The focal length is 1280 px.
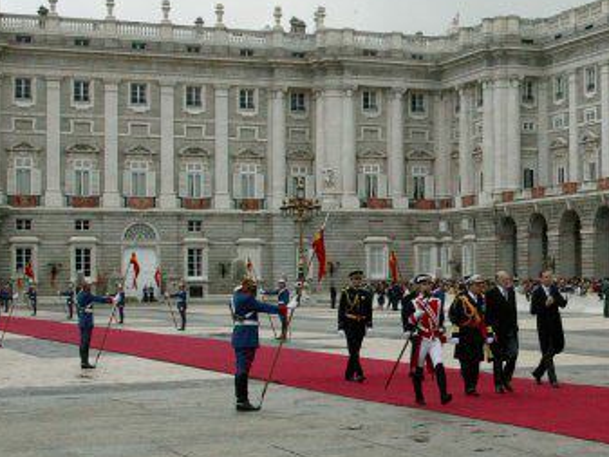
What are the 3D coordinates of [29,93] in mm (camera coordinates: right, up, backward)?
(-16674, 8424, -82803)

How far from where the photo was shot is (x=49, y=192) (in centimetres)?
8231

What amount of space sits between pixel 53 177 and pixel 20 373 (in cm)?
5943

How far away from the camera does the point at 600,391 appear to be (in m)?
18.3

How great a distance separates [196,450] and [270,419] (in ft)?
8.89

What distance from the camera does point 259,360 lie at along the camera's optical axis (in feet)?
86.1

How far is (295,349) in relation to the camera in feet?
96.3

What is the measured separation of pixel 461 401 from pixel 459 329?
0.98 metres

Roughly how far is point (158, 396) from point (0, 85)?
215 feet

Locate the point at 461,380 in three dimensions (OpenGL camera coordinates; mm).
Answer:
(2536, -2455, -20613)

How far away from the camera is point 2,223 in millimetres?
80804

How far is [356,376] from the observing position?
68.8ft

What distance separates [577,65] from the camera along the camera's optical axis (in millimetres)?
74615

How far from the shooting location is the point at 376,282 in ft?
257

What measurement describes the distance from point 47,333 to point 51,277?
4274 centimetres

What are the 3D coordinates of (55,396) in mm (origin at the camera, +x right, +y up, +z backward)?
(-3557, -2439, -19586)

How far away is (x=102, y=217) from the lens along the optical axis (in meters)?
83.1
